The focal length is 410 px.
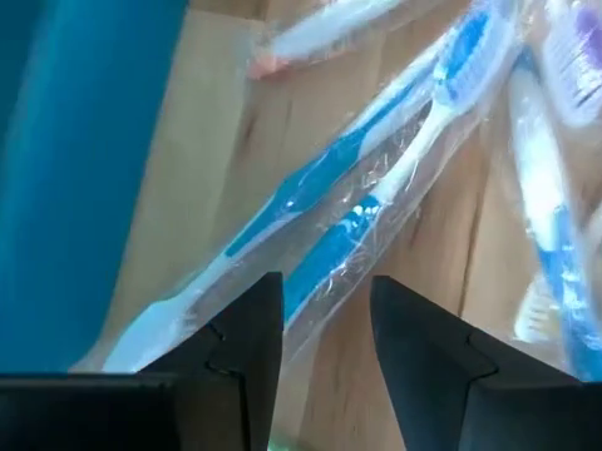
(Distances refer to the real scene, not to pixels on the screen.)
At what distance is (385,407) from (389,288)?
0.057 metres

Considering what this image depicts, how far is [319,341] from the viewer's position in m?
0.134

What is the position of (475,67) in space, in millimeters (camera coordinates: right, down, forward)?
(55, -50, 130)

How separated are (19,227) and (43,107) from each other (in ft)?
0.149

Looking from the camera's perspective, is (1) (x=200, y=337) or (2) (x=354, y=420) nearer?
(1) (x=200, y=337)

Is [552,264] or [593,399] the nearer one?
[593,399]

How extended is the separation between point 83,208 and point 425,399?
128 millimetres

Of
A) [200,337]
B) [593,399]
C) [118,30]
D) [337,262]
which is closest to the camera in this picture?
[593,399]

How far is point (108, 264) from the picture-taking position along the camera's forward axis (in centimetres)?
14.0

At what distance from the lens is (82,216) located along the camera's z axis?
0.469 feet

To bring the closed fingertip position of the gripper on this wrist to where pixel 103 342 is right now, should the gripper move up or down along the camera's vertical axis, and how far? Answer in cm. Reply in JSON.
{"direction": "down", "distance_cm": 2.0}

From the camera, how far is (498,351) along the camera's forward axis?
66 millimetres

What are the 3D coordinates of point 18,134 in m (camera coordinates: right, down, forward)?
(-0.105, -0.034, 0.147)

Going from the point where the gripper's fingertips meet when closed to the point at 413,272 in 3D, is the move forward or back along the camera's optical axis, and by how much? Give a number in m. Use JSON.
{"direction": "forward", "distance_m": 0.026}

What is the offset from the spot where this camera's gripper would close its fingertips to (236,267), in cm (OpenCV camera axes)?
(-2.9, -0.6, 2.4)

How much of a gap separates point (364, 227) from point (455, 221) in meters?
0.032

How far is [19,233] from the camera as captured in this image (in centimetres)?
14.3

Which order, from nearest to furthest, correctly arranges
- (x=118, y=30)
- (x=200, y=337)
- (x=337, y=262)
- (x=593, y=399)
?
(x=593, y=399)
(x=200, y=337)
(x=337, y=262)
(x=118, y=30)

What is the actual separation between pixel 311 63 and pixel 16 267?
12.8 cm

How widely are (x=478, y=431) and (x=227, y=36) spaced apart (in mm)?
142

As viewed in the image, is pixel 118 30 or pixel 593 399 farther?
pixel 118 30

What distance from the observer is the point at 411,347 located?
79 millimetres

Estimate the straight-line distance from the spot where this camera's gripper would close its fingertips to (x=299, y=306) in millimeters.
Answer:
19

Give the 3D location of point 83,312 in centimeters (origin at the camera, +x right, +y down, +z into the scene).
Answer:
(-7.6, 3.0, 13.9)

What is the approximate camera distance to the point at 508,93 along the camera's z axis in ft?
0.447

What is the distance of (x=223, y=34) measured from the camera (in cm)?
14.7

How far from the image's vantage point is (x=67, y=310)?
140 mm
